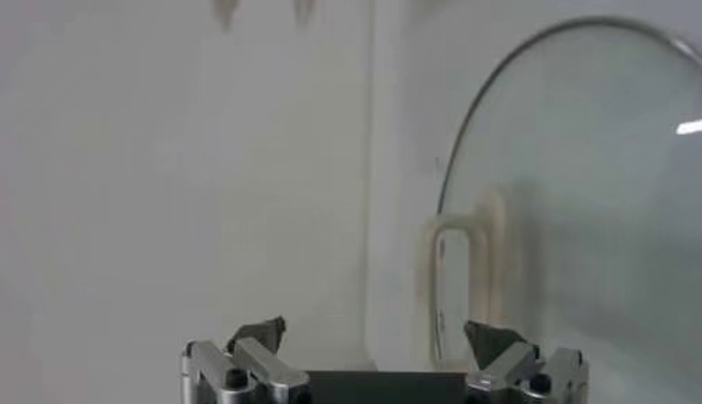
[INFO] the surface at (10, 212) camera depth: 60.7 cm
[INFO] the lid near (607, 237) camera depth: 22.0 cm
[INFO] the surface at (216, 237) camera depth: 65.2 cm
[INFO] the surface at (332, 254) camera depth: 68.0 cm
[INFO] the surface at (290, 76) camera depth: 66.3 cm
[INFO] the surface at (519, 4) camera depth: 29.1 cm
